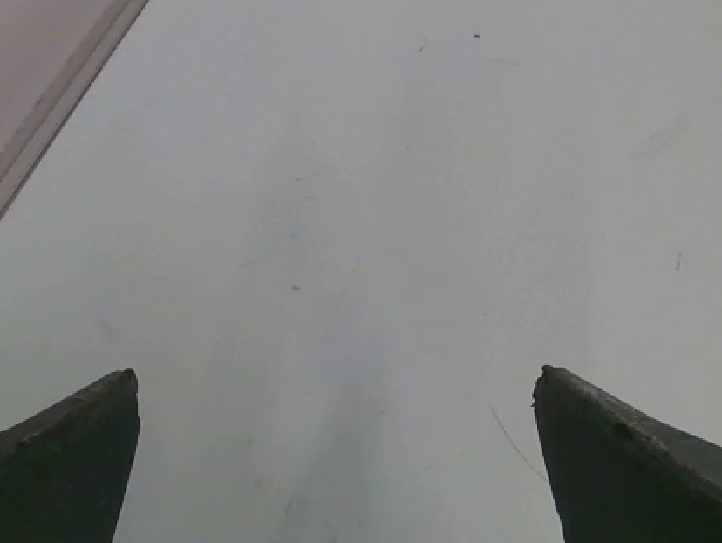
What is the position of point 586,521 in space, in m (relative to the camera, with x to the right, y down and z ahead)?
(0.040, 0.044, 0.119)

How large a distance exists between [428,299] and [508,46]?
0.170m

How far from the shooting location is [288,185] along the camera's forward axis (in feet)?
1.035

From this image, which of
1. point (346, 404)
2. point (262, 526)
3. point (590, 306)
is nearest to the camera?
point (262, 526)

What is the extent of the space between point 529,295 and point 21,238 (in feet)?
0.729

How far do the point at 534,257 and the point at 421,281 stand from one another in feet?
0.163

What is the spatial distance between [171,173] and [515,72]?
18.2 centimetres

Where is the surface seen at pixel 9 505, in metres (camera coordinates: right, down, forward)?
(-0.049, 0.032, 0.091)

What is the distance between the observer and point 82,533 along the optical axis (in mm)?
115

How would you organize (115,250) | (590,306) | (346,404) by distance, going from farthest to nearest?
1. (115,250)
2. (590,306)
3. (346,404)

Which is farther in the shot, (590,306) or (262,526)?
(590,306)

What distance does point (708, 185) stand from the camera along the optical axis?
0.312 metres

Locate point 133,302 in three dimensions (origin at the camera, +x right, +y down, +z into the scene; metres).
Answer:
(-0.094, 0.013, 0.279)

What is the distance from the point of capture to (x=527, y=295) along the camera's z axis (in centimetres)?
27.8

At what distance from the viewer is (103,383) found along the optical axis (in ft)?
0.444

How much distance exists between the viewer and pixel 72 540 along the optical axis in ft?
0.363

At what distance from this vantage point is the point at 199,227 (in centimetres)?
30.2

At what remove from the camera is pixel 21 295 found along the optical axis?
0.282m

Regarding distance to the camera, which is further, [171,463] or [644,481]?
[171,463]

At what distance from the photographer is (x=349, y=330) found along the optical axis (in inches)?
10.60

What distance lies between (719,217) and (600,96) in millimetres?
87

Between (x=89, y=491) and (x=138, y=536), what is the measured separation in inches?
4.65

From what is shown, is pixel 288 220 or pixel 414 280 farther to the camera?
pixel 288 220
